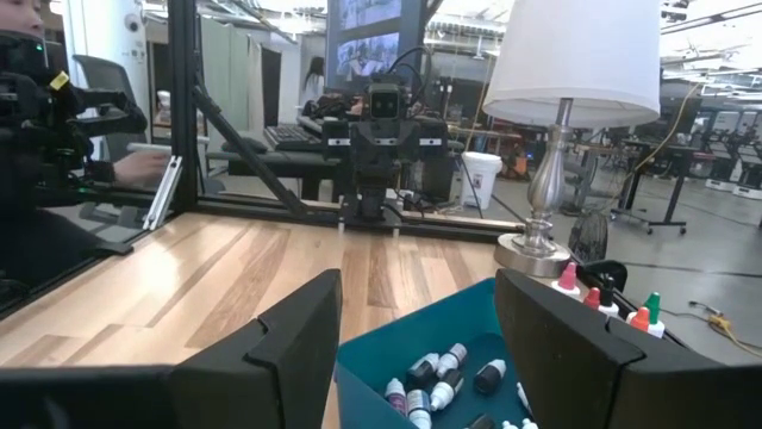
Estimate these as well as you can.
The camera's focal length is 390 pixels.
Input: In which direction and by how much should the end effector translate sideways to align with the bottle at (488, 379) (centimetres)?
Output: Right 8.8 cm.
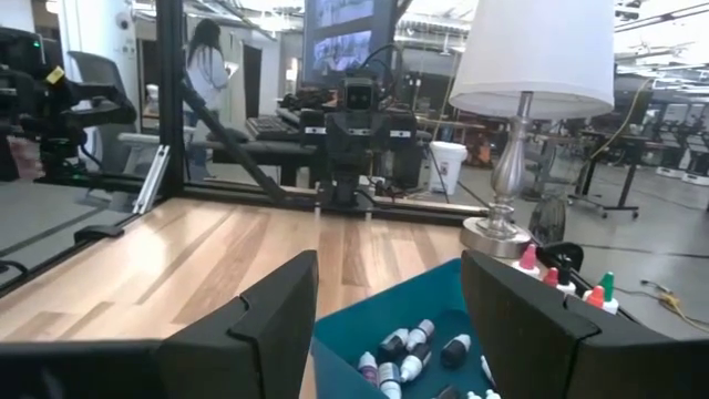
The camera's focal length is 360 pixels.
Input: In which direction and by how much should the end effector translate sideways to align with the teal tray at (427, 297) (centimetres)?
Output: Right 7.2 cm.
